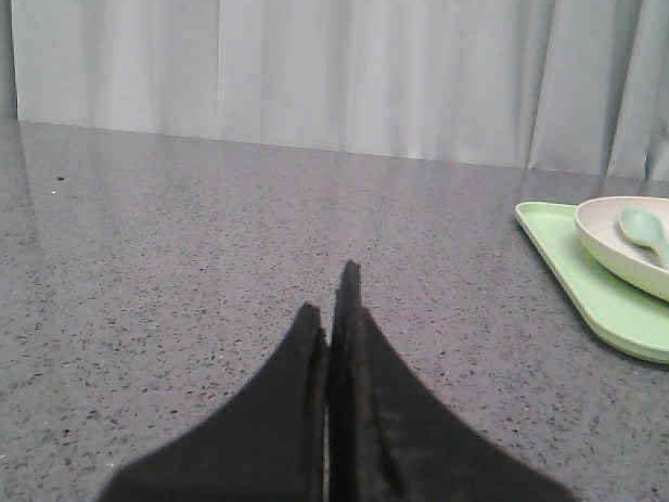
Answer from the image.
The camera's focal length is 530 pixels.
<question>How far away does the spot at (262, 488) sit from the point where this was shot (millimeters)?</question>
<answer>It's roughly 56 mm from the lens.</answer>
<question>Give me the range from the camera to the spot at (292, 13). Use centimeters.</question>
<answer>68.6 cm, roughly.</answer>
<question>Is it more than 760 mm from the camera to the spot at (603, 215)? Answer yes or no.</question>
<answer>No</answer>
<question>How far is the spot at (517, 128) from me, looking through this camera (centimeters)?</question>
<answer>72.8 cm from the camera.</answer>
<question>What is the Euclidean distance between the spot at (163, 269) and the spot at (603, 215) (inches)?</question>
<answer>15.7 in or so.</answer>
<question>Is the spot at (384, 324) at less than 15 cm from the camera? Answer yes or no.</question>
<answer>No</answer>
